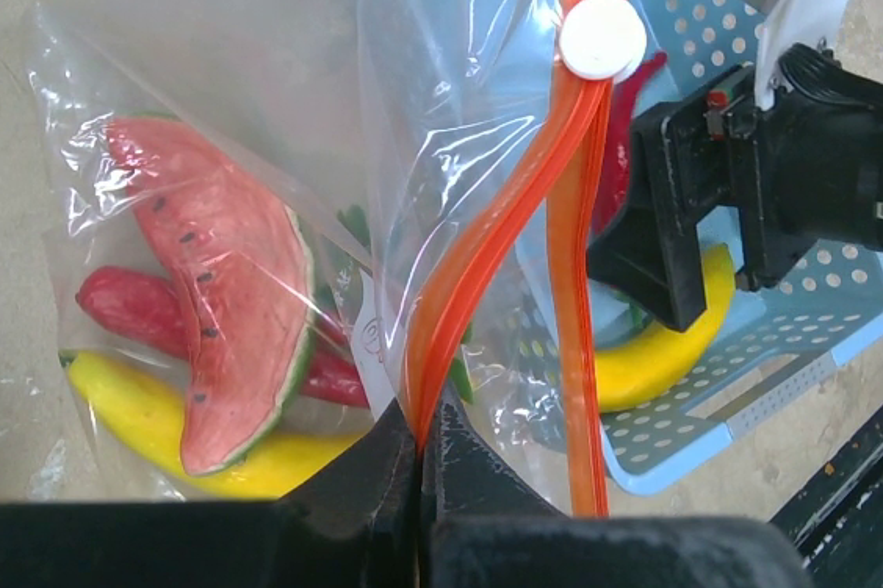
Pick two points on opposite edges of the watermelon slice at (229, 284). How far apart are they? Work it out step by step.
Actual size: about 12.7 cm
Endpoints: (193, 130), (264, 433)
Apparent size = sqrt((264 - 193)^2 + (433 - 130)^2) = 311 px
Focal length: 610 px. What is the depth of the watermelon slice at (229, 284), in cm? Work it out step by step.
Distance from the camera = focal length * actual size / apparent size = 610 * 12.7 / 311 = 24.9 cm
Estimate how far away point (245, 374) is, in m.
0.23
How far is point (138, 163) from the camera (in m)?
0.25
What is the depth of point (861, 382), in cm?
43.2
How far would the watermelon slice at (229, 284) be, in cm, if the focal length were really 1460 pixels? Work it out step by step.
Distance from the camera = focal length * actual size / apparent size = 1460 * 12.7 / 311 = 59.6 cm
